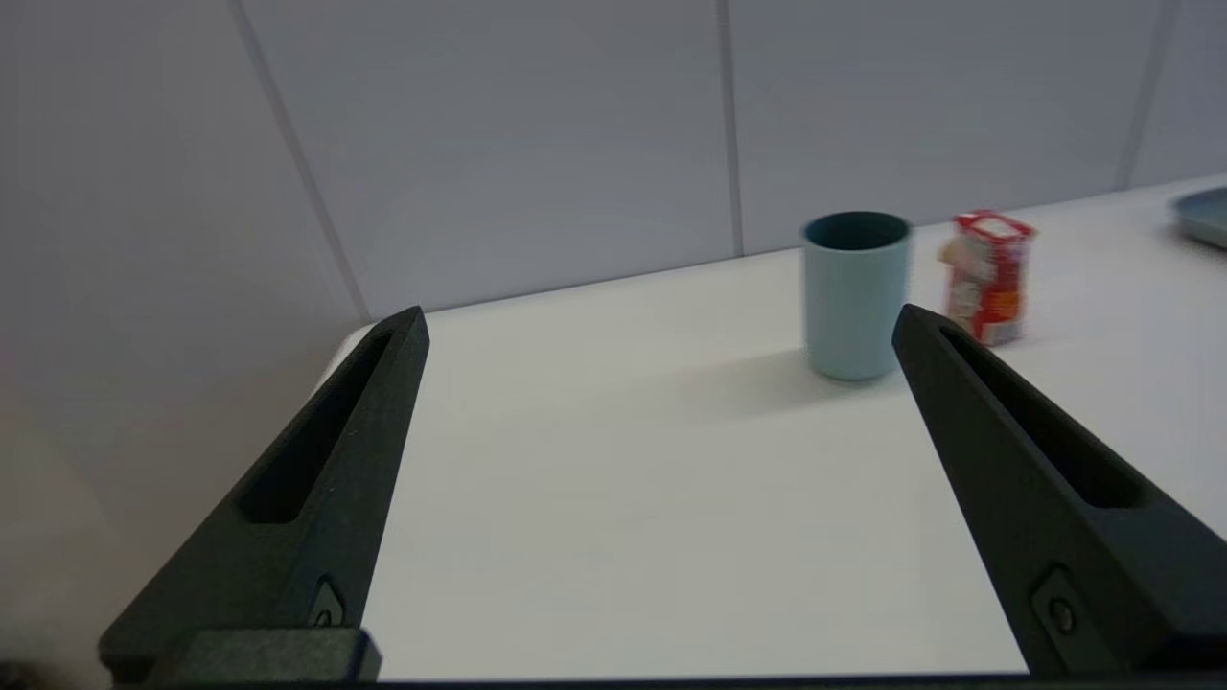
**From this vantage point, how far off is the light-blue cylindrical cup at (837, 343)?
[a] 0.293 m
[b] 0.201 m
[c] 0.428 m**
c

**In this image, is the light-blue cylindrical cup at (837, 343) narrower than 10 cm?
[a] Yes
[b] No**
a

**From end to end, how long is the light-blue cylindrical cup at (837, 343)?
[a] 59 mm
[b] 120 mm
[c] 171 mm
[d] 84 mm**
b

